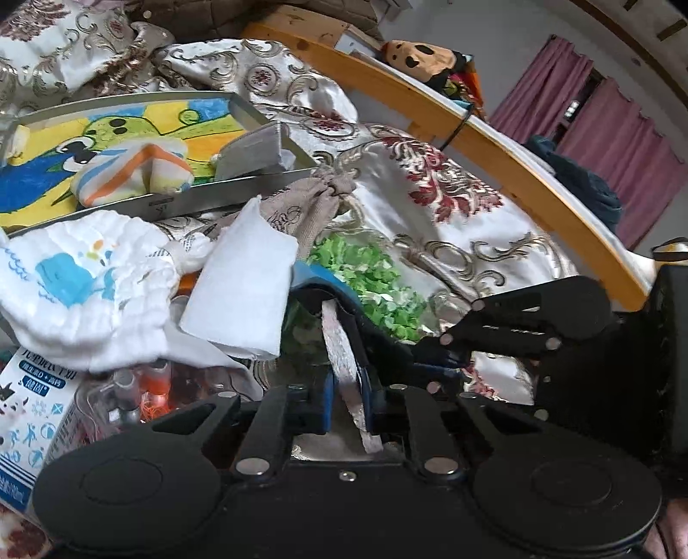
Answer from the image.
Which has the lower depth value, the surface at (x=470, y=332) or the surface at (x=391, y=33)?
the surface at (x=470, y=332)

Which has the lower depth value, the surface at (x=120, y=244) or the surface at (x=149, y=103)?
the surface at (x=120, y=244)

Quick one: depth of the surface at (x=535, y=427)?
6.9cm

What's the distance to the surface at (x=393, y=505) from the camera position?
4.9cm

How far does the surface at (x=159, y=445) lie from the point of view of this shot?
5.8cm

